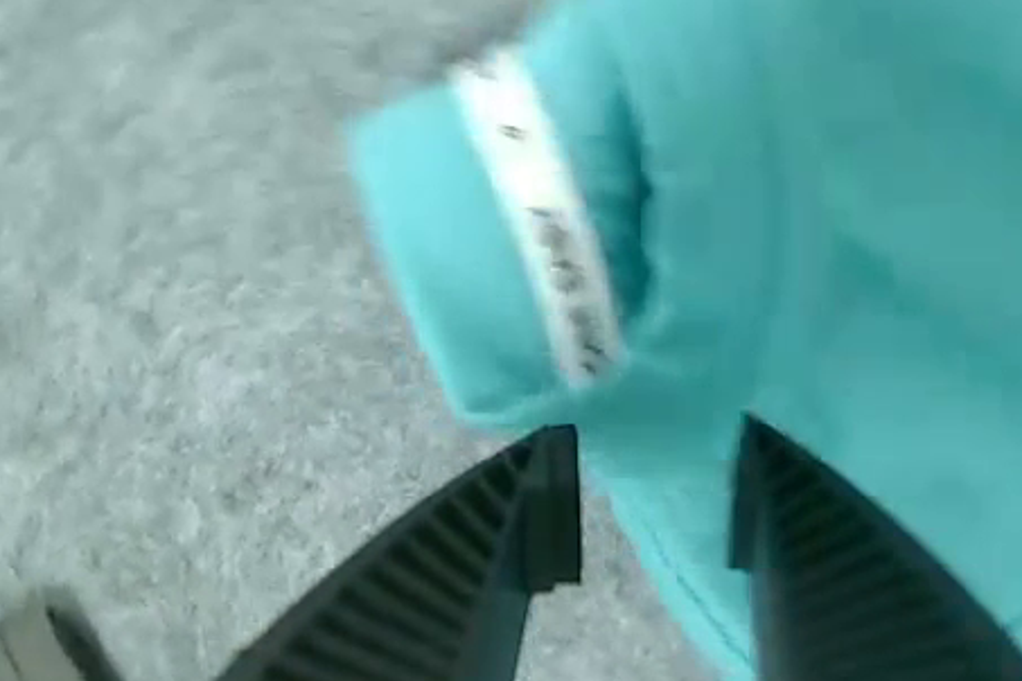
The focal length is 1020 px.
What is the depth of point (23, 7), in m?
0.207
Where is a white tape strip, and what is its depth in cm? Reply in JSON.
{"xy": [540, 222], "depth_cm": 14.7}
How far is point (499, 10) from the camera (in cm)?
17.7
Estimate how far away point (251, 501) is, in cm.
19.5
